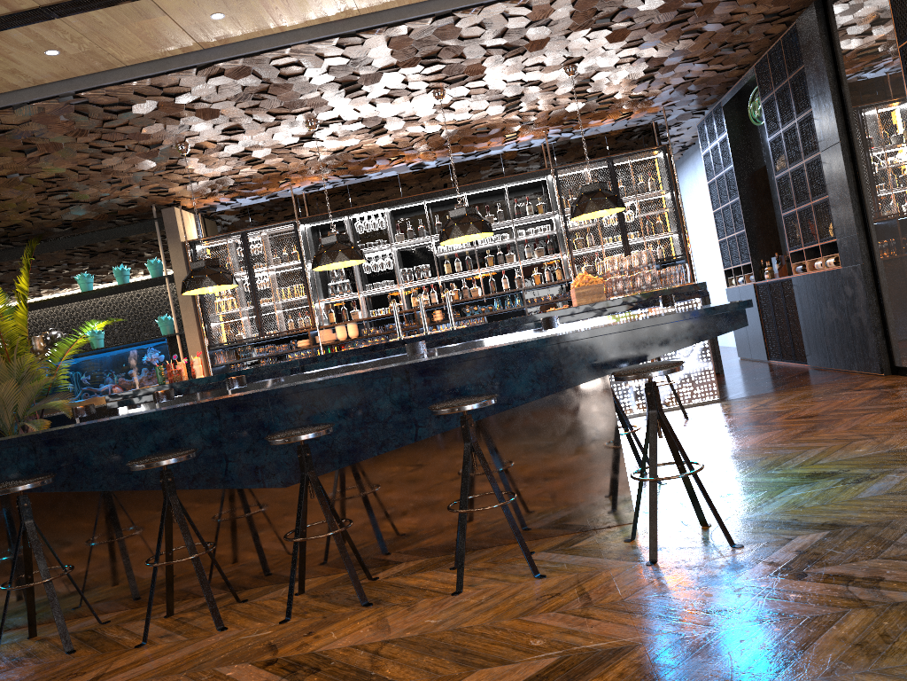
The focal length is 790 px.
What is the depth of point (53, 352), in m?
11.170
